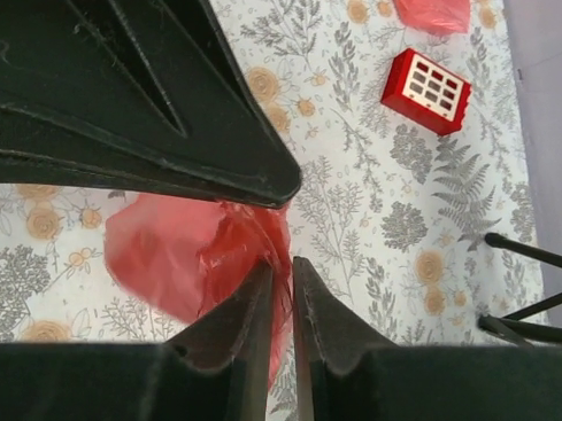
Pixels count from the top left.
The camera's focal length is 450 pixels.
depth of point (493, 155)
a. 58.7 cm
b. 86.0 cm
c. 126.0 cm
a
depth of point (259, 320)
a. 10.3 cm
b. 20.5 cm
a
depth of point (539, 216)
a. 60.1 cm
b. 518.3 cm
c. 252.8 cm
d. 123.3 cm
a
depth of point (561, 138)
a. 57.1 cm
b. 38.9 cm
a
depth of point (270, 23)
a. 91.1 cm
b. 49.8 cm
b
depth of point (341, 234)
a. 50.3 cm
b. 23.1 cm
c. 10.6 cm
a
